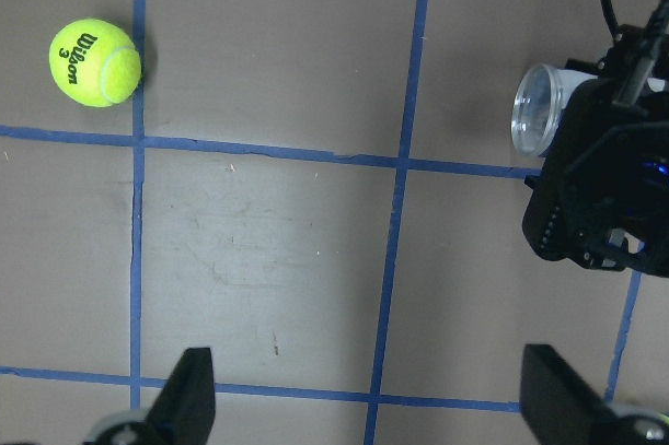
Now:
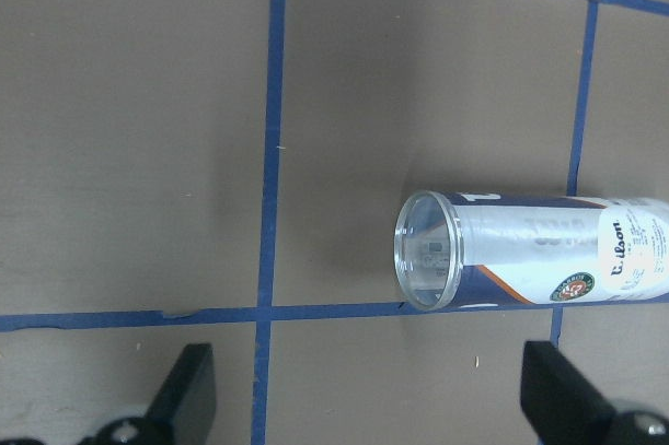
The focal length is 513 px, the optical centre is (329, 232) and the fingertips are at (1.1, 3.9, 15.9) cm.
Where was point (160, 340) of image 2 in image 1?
[330, 172]
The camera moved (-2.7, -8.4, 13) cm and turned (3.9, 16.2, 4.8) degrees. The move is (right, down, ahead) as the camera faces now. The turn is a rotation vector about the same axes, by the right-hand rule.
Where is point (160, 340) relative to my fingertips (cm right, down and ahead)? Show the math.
In image 1: (330, 172)
Lens distortion: small
With the camera's turn undone = (330, 172) rotated by (-3.9, -16.2, -4.8) degrees = (178, 212)
Disparity in y = 212 - 340 = -128 px
Pixels from centre = 212 - 232 = -20 px
Depth = (focal length * move down - pixels from centre * move ahead) / disparity = (513 * (-8.4) - (-20) * 13) / (-128) = (-4309.2 - (-260)) / (-128) = -4049.2 / (-128) = 31.6 cm
Right of the camera = (x - centre x) * depth / focal length = (160 - 329) * 31.6 / 513 = -10.4 cm
Down from the camera = (y - centre y) * depth / focal length = (340 - 232) * 31.6 / 513 = 6.7 cm
Offset = (right, down, depth) - fingertips = (-10.4, 6.7, 31.6) - (1.1, 3.9, 15.9) = (-11.5, 2.8, 15.7) cm
Is that point where the fingertips would close? no
